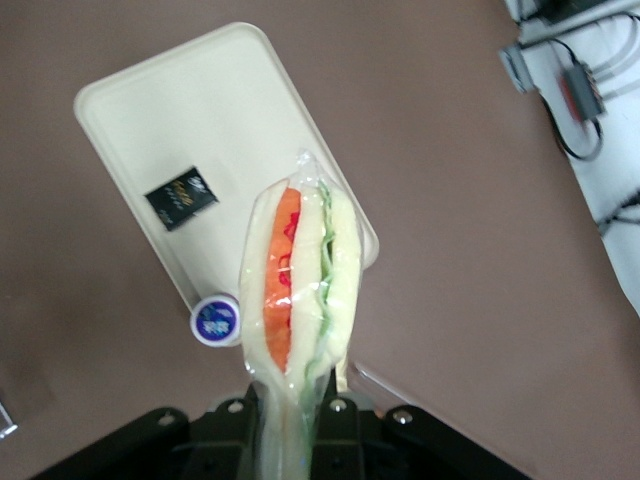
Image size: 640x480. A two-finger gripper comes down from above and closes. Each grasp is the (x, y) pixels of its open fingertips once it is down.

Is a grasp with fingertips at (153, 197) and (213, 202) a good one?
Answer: No

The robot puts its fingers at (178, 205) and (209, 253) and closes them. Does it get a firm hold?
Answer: No

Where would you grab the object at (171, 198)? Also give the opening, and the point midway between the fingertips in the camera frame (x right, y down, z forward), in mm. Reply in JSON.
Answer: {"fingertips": [[167, 176], [199, 224]], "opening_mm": 75, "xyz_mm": [-183, -53, 501]}

